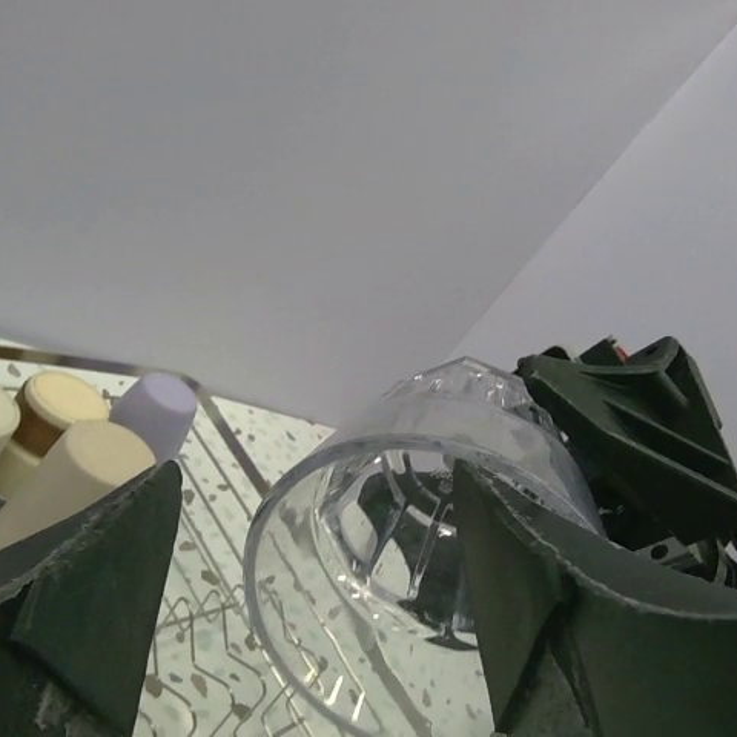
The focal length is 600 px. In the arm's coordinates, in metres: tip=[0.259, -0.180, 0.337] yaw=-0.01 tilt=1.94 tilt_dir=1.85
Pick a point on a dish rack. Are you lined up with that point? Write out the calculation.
Dish rack: at (211, 682)
Spot straight below the gripper: below the image
Error right in the image ≈ 0.118 m
Error up in the image ≈ 0.226 m
Image right, in the arm's axes = (cos(yaw), sin(yaw)) = (cos(-0.01), sin(-0.01)) = (1.000, -0.010)
Image up, in the arm's axes = (-sin(yaw), cos(yaw)) = (0.010, 1.000)
Move = error right × image right + error up × image up = 0.118 × (1.000, -0.010) + 0.226 × (0.010, 1.000) = (0.120, 0.225) m
Target = tip + move = (0.259, -0.180) + (0.120, 0.225) = (0.379, 0.045) m
Distance to move = √(0.120² + 0.225²) = 0.255 m
Lined up (within 0.02 m)? 0.255 ≥ 0.02, so no
